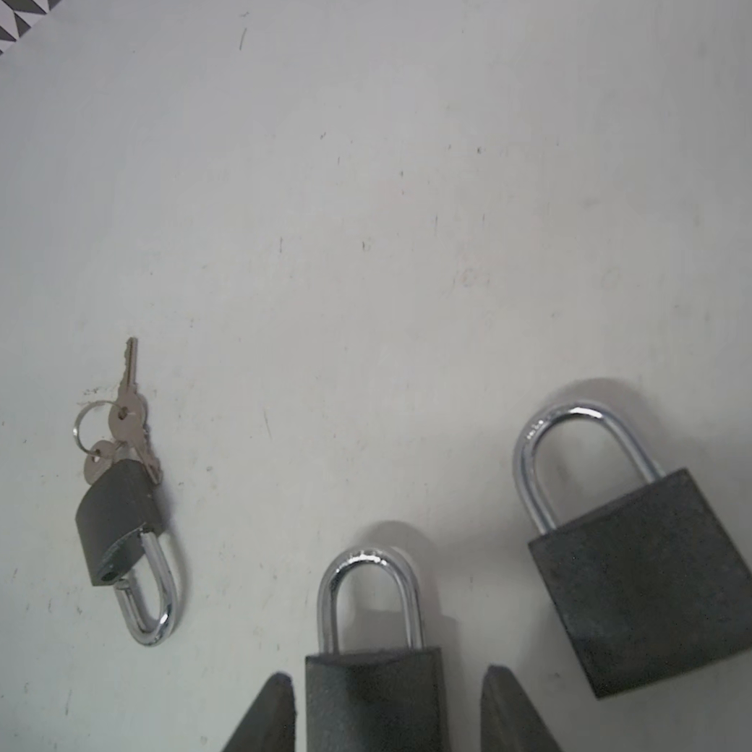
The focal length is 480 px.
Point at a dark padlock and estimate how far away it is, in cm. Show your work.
Location: (117, 513)
Opposite edges: (107, 468), (148, 645)
Size in the image = √((148 − 107)² + (645 − 468)²) = 182 px
Actual size ≈ 5.9 cm
Depth = focal length × actual size ÷ size in the image = 480 × 5.9 ÷ 182 = 15.6 cm
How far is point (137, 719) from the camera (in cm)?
15.4
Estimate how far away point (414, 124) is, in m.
0.15
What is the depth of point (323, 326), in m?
0.15
